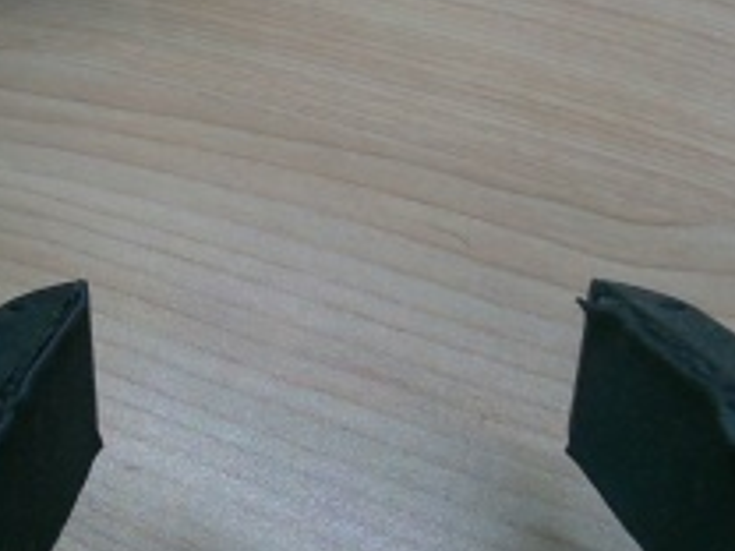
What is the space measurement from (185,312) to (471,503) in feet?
0.20

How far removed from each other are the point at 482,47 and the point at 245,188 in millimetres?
65

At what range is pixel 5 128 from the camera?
0.554 ft

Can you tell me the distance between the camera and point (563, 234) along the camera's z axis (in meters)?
0.15

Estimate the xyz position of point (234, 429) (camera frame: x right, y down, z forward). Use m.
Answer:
(-0.023, 0.026, 0.130)

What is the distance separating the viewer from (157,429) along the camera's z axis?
0.426 ft

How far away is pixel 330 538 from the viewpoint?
120 millimetres

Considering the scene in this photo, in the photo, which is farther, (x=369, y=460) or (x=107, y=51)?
(x=107, y=51)

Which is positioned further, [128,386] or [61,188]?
[61,188]

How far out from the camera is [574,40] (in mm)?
181

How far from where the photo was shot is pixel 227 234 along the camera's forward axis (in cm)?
15.2

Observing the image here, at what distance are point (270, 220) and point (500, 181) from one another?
0.153ft

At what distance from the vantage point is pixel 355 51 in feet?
0.59

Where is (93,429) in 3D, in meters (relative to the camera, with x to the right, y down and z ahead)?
(-0.035, 0.020, 0.095)

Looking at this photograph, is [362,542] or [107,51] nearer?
[362,542]

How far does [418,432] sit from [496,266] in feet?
0.12

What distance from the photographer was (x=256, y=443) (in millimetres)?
129

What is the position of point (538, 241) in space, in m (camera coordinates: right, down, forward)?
(0.032, -0.006, 0.151)

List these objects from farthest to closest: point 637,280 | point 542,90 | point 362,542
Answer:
point 542,90
point 637,280
point 362,542

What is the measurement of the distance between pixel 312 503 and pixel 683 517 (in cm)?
6.1

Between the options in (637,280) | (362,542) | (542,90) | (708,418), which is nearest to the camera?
(708,418)

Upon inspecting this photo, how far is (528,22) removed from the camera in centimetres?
18.4

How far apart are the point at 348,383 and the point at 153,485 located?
37 millimetres
